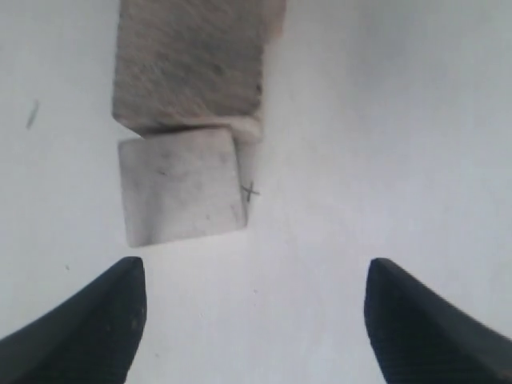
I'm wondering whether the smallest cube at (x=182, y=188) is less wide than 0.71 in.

No

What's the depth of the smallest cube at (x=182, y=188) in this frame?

Roughly 5.3 in.

